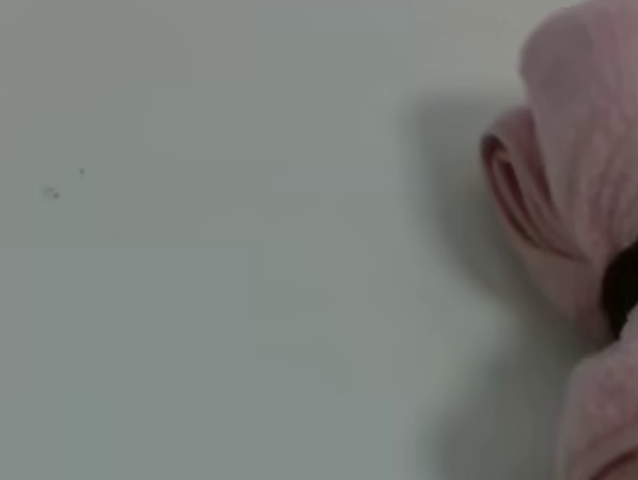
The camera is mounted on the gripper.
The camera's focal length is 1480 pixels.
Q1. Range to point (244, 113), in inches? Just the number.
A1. 20.2

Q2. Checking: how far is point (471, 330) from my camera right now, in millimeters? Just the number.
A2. 460

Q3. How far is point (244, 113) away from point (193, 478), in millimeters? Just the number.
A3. 146

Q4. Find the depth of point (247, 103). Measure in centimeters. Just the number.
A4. 51.7

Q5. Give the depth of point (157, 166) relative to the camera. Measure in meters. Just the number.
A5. 0.498

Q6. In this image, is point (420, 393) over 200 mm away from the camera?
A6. yes

